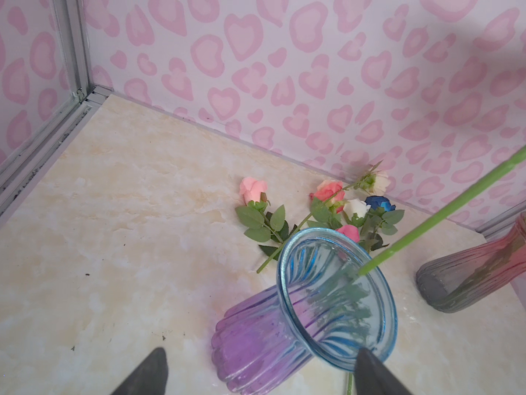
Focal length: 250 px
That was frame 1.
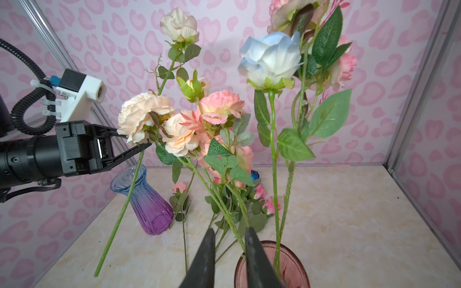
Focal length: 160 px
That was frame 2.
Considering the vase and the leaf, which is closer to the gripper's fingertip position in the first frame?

vase

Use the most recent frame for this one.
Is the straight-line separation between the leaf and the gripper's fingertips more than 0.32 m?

No

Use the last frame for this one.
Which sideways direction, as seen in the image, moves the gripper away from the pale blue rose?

left

